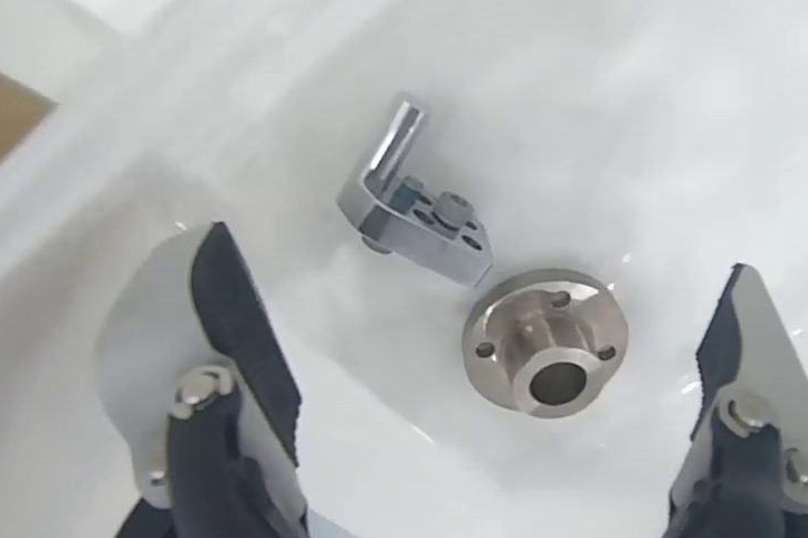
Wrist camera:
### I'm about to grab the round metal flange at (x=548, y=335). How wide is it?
5.2 cm wide.

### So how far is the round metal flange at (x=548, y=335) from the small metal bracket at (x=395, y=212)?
Close to 6.3 cm.

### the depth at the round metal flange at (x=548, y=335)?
Somewhere near 16.5 cm.

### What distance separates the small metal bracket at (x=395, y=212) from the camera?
It's roughly 13.7 cm from the lens.

